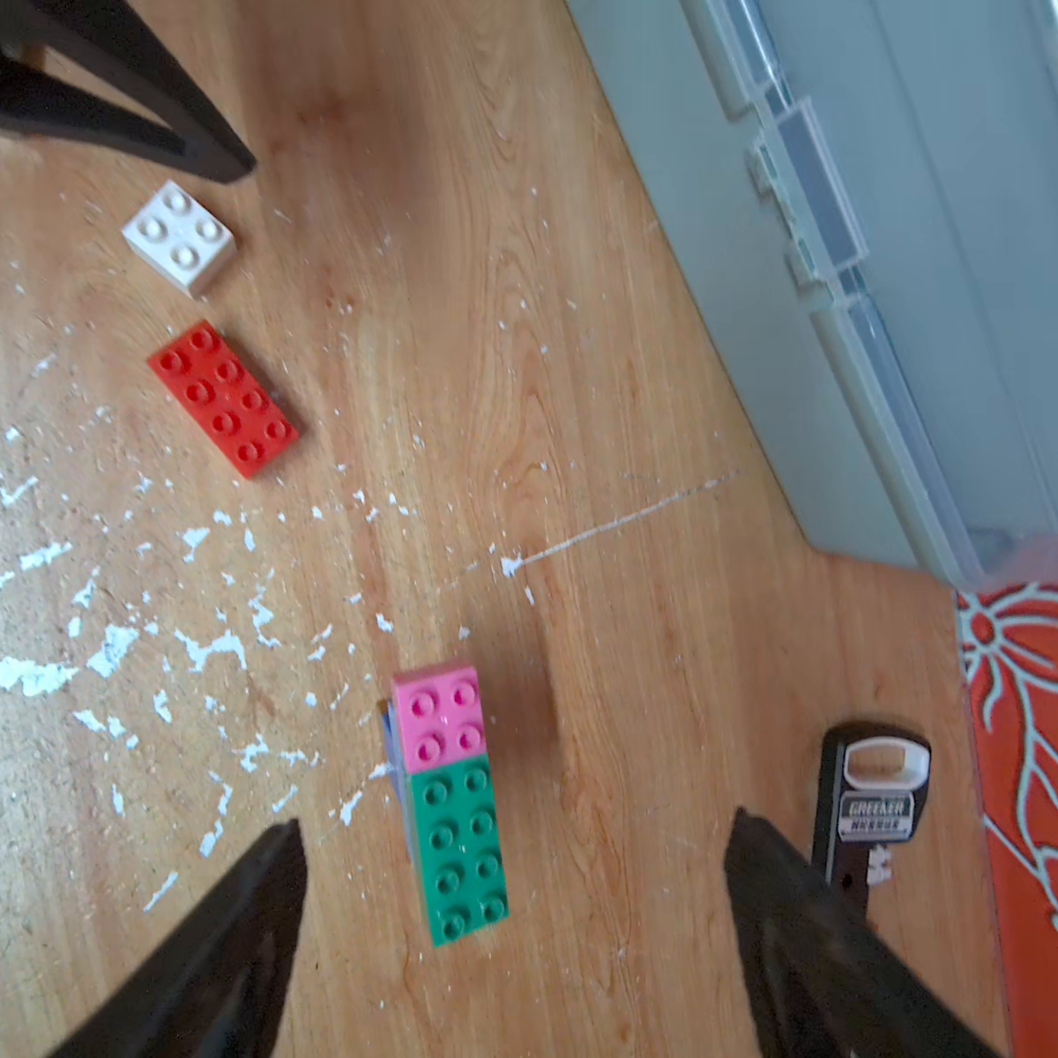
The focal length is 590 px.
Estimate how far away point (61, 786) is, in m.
0.27
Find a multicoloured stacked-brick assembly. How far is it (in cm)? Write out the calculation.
Pixel: (432, 721)
Opposite edges: (403, 810), (494, 797)
Span in pixels = √((494 - 403)² + (810 - 797)²) = 92 px
True span ≈ 3.5 cm
Distance from the camera = focal length · true span / span in pixels = 590 · 3.5 / 92 = 22.4 cm
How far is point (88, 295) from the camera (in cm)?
27.3
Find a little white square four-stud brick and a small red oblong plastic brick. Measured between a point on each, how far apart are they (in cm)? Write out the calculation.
Little white square four-stud brick: pixel (174, 233), depth ≈ 26.8 cm
Small red oblong plastic brick: pixel (209, 380), depth ≈ 27.2 cm
Gap across the image ≈ 6.3 cm
Depth gap = 27.2 - 26.8 = 0.4 cm
Straight-line distance = √(gap across the image² + depth gap²) = √(6.3² + 0.4²) = 6.3 cm
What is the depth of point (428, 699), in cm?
22.2
